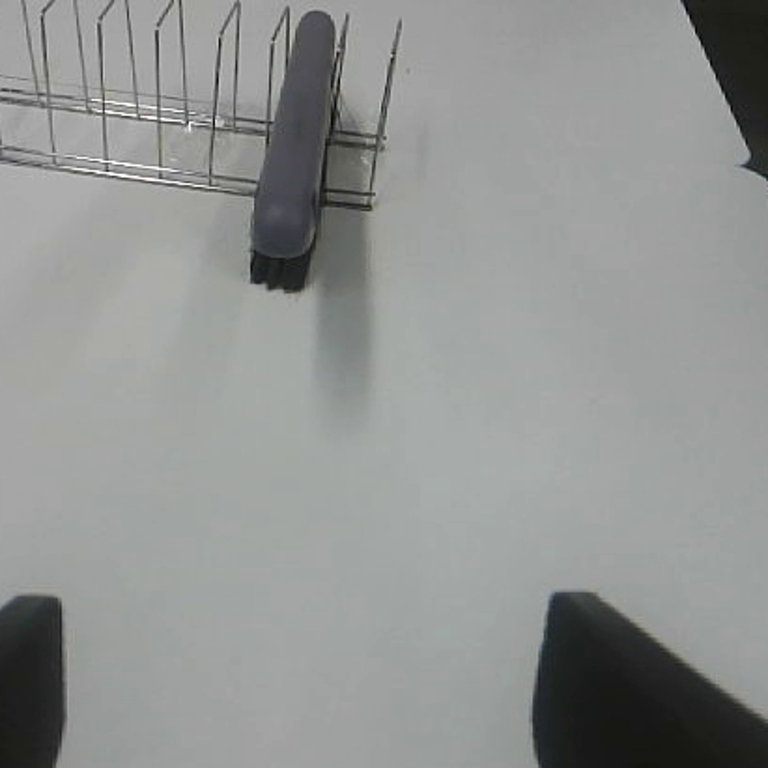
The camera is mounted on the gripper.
[INFO] gripper line to the brush, vertical (wrist cam): 2.9 centimetres up
[INFO] fingertip approach distance the brush: 38.5 centimetres
